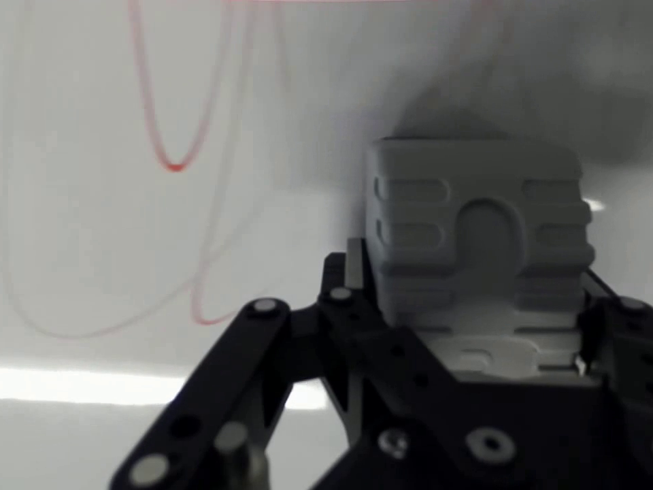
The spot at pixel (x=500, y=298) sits 13.1 centimeters from the camera.
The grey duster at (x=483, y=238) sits 13.2 centimeters from the camera.
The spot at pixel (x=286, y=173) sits 15.8 centimeters from the camera.
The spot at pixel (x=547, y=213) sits 13.0 centimeters from the camera.
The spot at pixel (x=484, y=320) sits 13.1 centimeters from the camera.
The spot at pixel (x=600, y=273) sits 16.9 centimeters from the camera.
